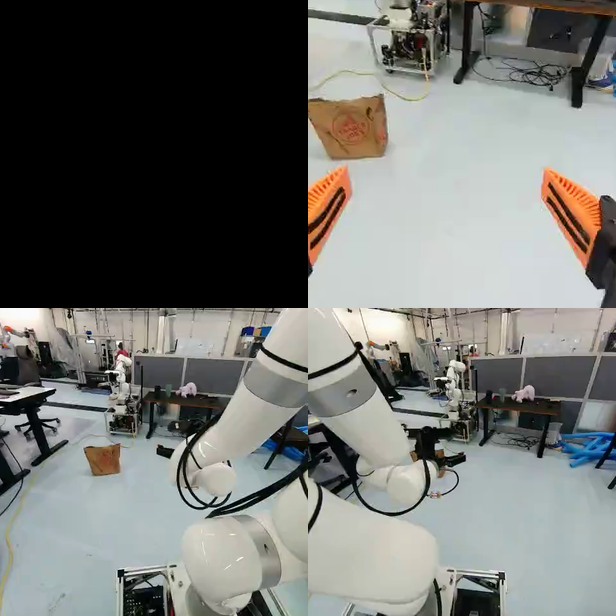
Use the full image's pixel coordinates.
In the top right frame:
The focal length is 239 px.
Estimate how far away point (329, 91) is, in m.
1.795
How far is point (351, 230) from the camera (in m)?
0.994
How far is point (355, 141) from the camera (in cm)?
125.1
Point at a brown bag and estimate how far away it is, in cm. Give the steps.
Position in the image: (350, 128)
Opposite edges: (315, 130), (385, 125)
Size in pixels = √((385 − 315)² + (130 − 125)²) = 70 px
Physical size ≈ 34.7 cm
Distance = focal length × physical size / size in pixels = 239 × 34.7 / 70 = 118.5 cm
